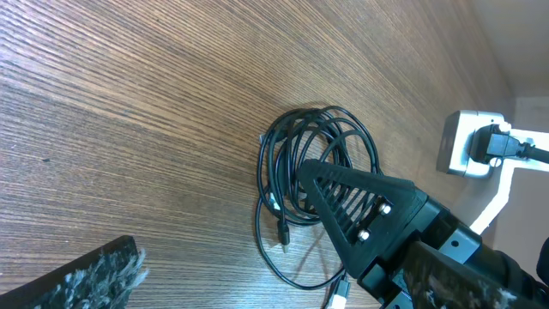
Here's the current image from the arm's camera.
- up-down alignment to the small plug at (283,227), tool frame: 0.088 m down
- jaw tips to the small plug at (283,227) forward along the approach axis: 0.116 m
